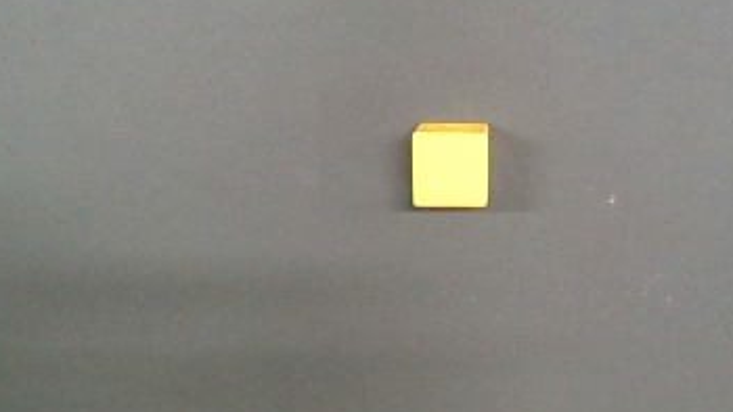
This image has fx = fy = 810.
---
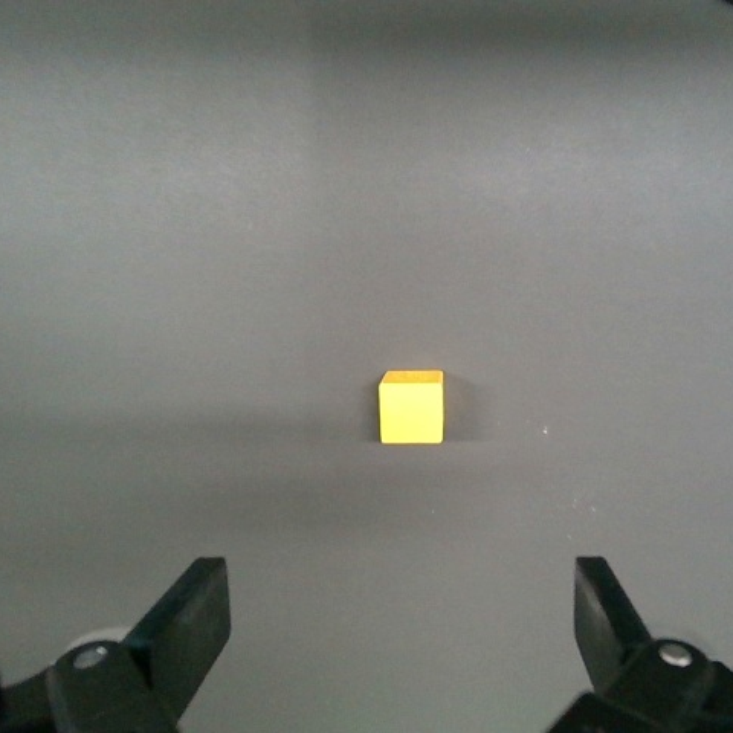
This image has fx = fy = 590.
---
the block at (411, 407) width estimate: 5.5 cm
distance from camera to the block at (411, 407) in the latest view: 47.2 cm
